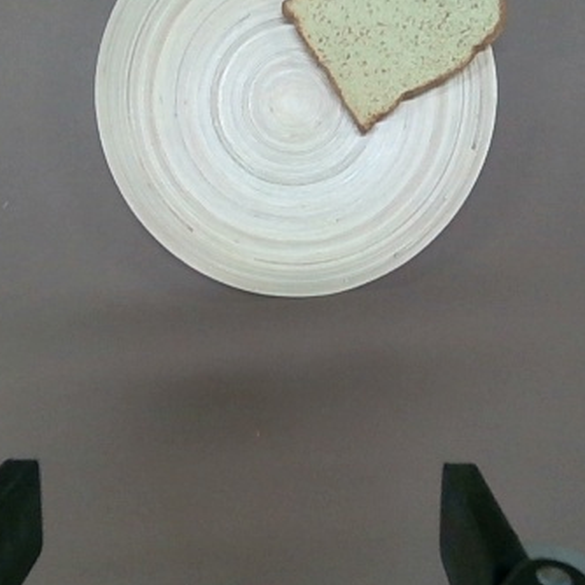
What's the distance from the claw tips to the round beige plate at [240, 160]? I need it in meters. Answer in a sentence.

From the fingertips, the distance to the round beige plate at [240, 160] comes to 0.391 m.

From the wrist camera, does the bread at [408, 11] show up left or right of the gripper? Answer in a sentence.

To line up with the bread at [408, 11], the gripper must shift right.

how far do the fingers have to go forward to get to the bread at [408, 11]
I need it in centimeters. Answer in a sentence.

Along the tool axis, the bread at [408, 11] sits beyond the tool tip by 34.7 cm.

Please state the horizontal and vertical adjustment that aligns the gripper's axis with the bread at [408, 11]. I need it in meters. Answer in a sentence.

The in-plane displacement from the gripper axis to the bread at [408, 11] amounts to 0.098 m to the right and 0.184 m up.

